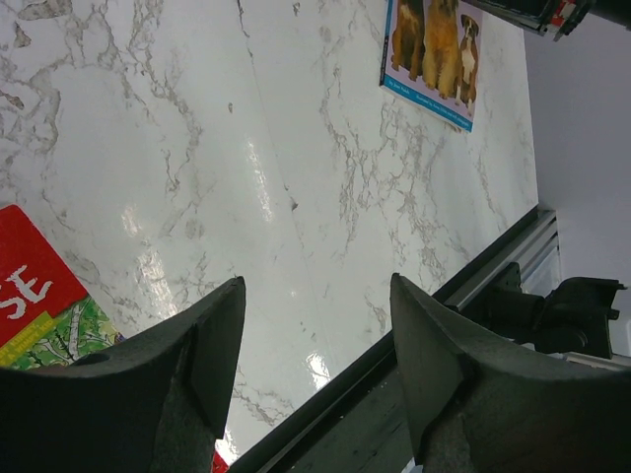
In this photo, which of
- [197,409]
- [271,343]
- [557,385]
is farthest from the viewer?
[271,343]

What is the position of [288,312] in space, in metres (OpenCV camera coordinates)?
(-0.026, 0.058, 0.303)

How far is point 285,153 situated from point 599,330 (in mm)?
377

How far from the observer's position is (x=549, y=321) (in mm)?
443

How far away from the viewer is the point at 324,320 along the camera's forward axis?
0.33 m

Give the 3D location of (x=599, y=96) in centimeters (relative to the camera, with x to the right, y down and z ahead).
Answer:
(43.9, -22.4, 60.2)

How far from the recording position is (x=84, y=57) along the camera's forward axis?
20.2 centimetres

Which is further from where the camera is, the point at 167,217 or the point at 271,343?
the point at 271,343

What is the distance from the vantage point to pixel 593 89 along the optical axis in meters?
0.60

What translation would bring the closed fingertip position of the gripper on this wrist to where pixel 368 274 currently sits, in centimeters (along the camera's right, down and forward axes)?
(4.6, 1.6, 21.6)

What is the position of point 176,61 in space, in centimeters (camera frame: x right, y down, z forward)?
(-8.8, -10.8, 23.5)

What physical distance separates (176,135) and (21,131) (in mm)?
78

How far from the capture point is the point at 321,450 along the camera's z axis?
0.33 meters

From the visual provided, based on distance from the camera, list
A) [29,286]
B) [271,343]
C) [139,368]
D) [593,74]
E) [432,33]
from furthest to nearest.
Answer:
[593,74] > [432,33] > [271,343] > [29,286] > [139,368]

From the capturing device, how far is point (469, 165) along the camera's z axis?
0.49 metres

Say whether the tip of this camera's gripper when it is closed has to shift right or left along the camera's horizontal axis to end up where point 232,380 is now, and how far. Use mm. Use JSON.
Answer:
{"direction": "left", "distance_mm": 28}

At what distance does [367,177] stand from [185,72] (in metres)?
0.18

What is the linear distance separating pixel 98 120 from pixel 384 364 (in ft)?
1.07

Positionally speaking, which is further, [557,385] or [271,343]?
[271,343]

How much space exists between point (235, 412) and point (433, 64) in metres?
0.38

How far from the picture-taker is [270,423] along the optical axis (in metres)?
0.30

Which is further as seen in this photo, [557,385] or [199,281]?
[199,281]

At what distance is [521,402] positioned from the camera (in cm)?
5.2

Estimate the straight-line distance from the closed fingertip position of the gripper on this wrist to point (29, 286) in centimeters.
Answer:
13.1

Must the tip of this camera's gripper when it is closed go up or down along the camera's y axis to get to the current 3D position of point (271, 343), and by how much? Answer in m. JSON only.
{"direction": "down", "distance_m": 0.061}

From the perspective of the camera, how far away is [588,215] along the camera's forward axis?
68.2 centimetres

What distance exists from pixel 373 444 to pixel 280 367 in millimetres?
152
